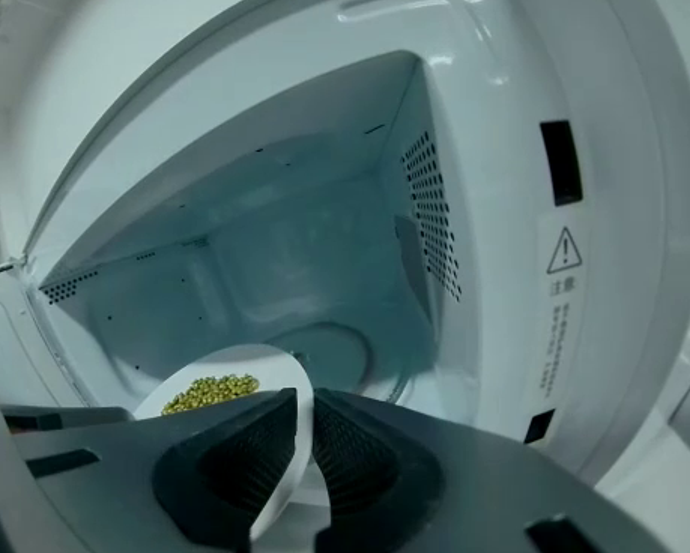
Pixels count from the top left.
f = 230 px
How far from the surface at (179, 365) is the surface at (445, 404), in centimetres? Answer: 30 cm.
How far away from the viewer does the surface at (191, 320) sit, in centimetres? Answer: 29 cm.
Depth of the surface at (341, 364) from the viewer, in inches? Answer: 9 in.
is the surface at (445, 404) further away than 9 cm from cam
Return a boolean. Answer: True
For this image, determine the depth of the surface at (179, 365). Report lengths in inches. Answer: 9 in.
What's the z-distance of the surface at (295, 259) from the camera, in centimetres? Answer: 34 cm.
